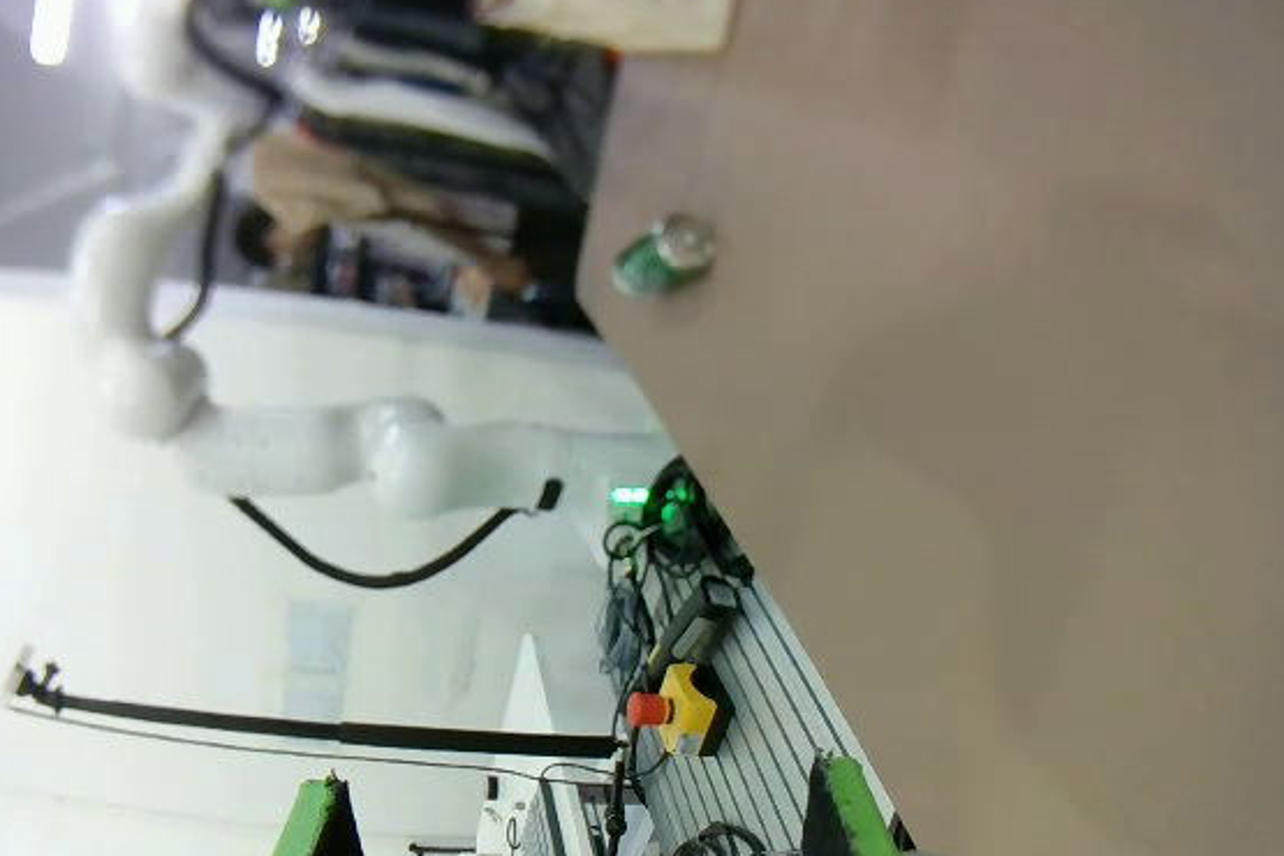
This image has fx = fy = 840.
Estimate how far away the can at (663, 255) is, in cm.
73.3
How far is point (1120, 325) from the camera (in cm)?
26.7
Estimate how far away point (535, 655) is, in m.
1.42
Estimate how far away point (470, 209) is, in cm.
186.8
